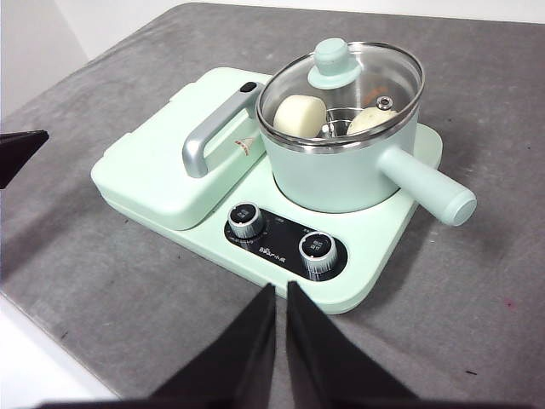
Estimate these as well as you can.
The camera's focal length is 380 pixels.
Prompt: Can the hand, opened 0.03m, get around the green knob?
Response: no

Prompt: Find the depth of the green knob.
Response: roughly 0.327m

